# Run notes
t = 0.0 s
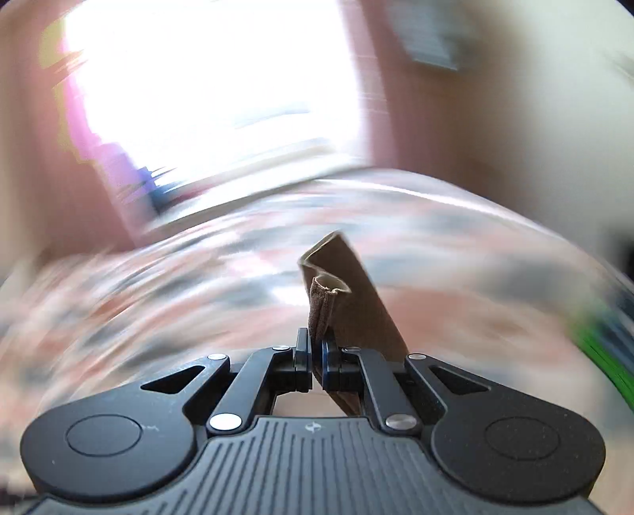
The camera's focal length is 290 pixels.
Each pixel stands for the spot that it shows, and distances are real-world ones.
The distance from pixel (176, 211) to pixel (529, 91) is 2.39 meters.
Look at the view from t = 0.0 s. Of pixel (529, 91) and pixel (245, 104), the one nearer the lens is pixel (529, 91).
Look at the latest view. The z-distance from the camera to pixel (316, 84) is 2.22 meters.
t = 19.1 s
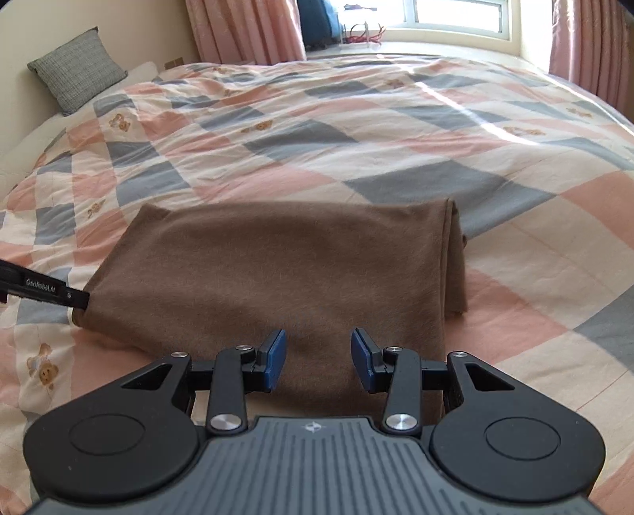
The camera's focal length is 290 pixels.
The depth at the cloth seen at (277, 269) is 0.23 meters.
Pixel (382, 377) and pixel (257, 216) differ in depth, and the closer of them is pixel (382, 377).
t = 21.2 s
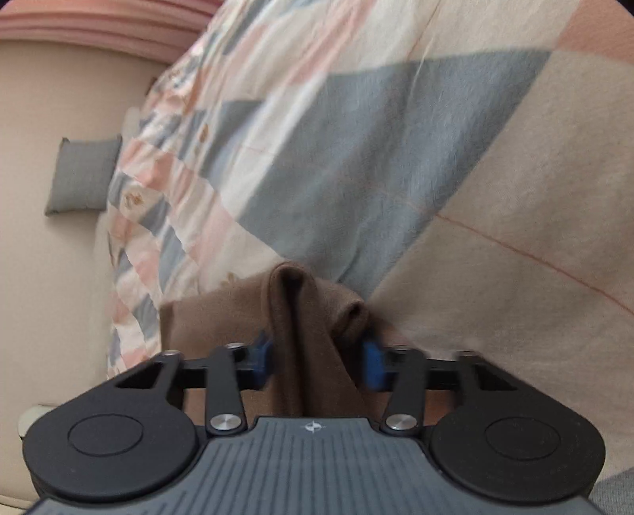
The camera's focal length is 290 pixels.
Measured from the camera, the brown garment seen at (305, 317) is 0.12 meters away.
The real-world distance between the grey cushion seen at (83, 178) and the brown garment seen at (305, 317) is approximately 1.55 meters.
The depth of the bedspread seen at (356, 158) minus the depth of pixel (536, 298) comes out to 0.07 meters.
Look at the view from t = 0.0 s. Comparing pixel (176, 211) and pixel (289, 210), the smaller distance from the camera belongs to pixel (289, 210).
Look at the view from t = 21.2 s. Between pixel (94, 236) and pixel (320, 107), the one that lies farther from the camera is pixel (94, 236).
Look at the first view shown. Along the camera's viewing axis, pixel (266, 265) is 0.74 meters out.
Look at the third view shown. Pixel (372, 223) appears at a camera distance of 0.13 meters.
